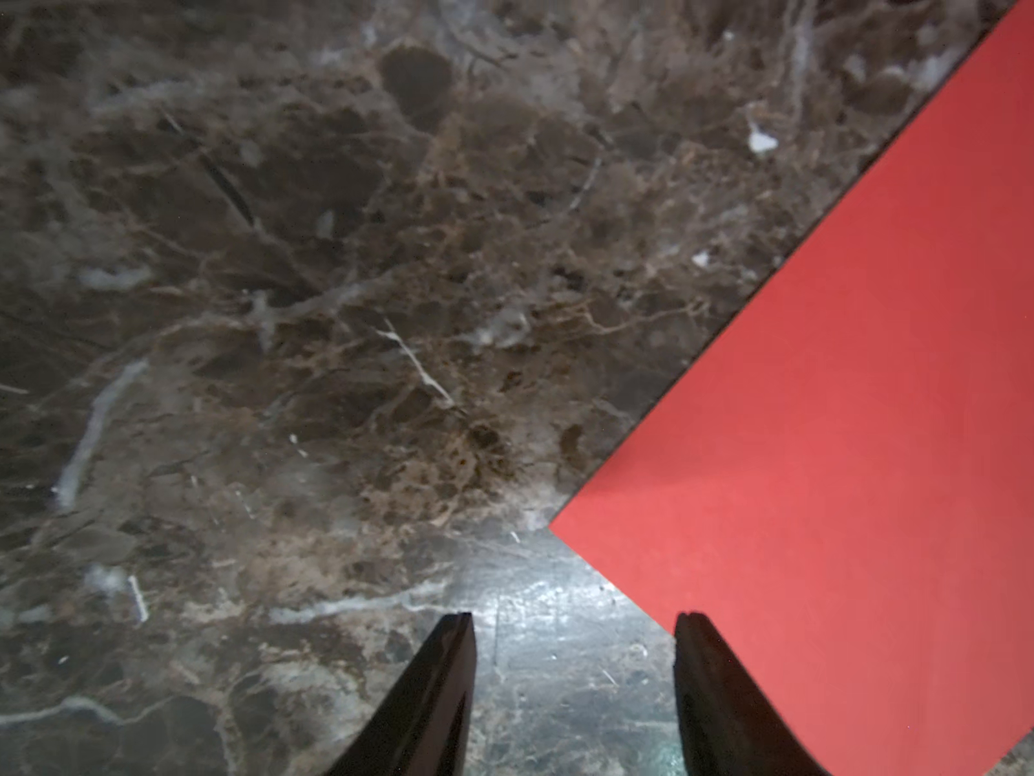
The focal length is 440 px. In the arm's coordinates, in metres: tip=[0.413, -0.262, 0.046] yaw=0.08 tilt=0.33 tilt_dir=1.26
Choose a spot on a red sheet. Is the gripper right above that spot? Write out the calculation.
Red sheet: at (907, 483)
Going straight down, the gripper lands at: (560, 558)
Error right in the image ~ 0.108 m
Error up in the image ~ 0.015 m
Image right, in the arm's axes = (cos(yaw), sin(yaw)) = (cos(0.08), sin(0.08)) = (0.997, 0.080)
Image up, in the arm's axes = (-sin(yaw), cos(yaw)) = (-0.080, 0.997)
Move = error right * image right + error up * image up = 0.108 * (0.997, 0.080) + 0.015 * (-0.080, 0.997) = (0.106, 0.024) m
Goal = tip + move = (0.413, -0.262) + (0.106, 0.024) = (0.519, -0.238) m
Distance to move = sqrt(0.106**2 + 0.024**2) = 0.109 m
Lined up (within 0.02 m)? 0.109 >= 0.02, so no
